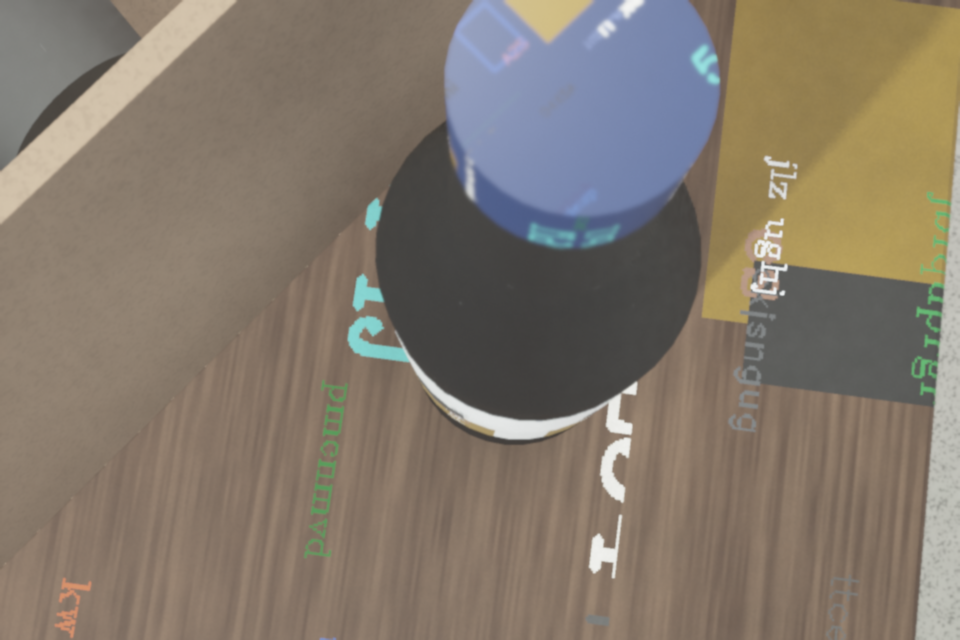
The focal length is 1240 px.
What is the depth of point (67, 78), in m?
0.31
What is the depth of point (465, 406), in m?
0.25
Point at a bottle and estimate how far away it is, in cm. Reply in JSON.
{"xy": [550, 211], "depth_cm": 13.2}
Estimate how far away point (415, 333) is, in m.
0.22
